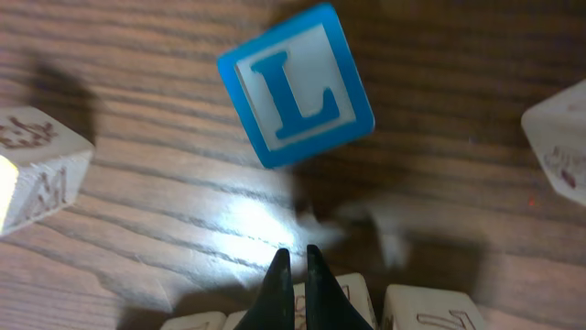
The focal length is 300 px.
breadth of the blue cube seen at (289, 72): 0.029 m
